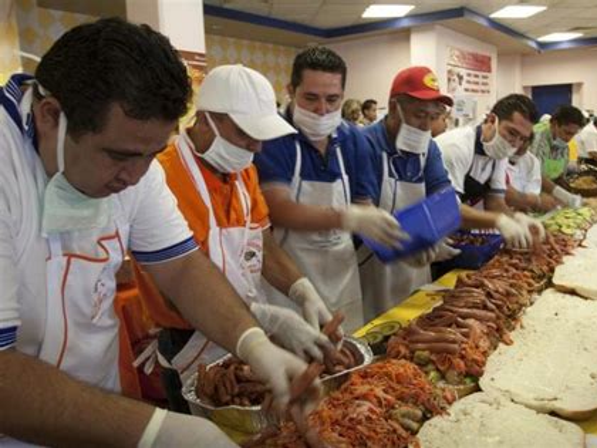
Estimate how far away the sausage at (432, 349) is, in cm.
210.1
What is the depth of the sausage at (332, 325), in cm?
171.2
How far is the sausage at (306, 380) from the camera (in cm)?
140.8
